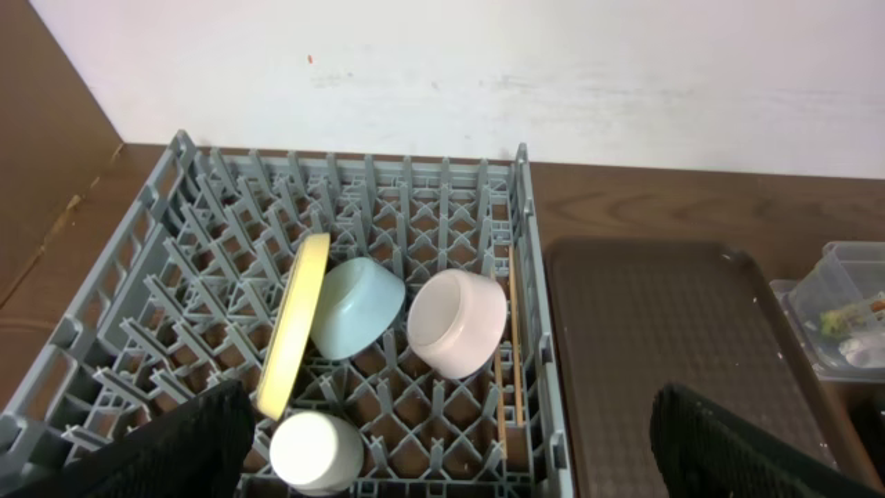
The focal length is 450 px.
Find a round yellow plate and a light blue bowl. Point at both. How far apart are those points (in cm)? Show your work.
Round yellow plate: at (309, 264), depth ~ 38.5 cm
Light blue bowl: at (364, 291), depth ~ 45.2 cm
Difference in the image plane ~ 4.5 cm
Depth difference = 45.2 - 38.5 = 6.7 cm
Distance = sqrt(difference in the image plane**2 + depth difference**2) = sqrt(4.5**2 + 6.7**2) = 8.1 cm
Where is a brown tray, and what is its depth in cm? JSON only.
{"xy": [668, 317], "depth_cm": 57.8}
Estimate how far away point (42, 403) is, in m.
0.434
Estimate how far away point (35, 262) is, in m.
0.601
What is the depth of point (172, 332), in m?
0.535
